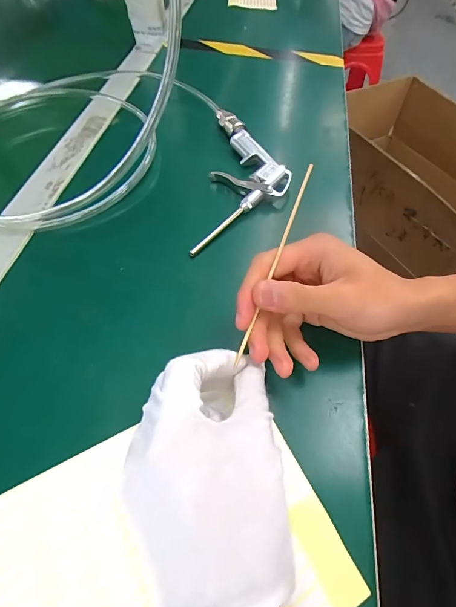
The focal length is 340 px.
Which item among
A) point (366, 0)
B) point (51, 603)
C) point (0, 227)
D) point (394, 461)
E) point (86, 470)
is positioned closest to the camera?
point (51, 603)

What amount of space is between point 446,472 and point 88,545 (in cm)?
40.4

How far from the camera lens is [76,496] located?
8.83 inches

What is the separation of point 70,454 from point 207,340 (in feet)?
0.38

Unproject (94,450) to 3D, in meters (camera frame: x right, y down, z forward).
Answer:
(-0.082, 0.094, 0.238)

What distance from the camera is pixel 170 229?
35.0 centimetres

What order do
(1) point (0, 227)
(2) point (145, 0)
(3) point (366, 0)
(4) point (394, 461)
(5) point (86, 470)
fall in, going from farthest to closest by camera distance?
(3) point (366, 0), (2) point (145, 0), (4) point (394, 461), (1) point (0, 227), (5) point (86, 470)

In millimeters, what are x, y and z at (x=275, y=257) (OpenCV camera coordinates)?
(34, -32, 229)

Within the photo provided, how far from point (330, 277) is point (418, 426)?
12.85 inches

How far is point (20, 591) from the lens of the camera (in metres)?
0.20

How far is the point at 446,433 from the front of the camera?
418mm

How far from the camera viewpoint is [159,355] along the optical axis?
0.27 meters

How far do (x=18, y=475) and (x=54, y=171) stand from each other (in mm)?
303

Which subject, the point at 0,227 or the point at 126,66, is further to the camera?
the point at 126,66

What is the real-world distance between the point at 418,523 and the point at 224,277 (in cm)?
36.8

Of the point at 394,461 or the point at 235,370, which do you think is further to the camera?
the point at 394,461

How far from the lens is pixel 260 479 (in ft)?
0.57

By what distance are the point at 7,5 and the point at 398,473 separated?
1.30 meters

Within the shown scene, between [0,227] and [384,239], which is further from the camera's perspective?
[384,239]

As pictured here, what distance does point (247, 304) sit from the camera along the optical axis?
0.22 metres

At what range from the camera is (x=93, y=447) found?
0.24 meters

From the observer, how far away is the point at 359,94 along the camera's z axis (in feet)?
3.20

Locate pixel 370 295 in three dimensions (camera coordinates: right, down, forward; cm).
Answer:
(9.6, -0.5, 21.8)
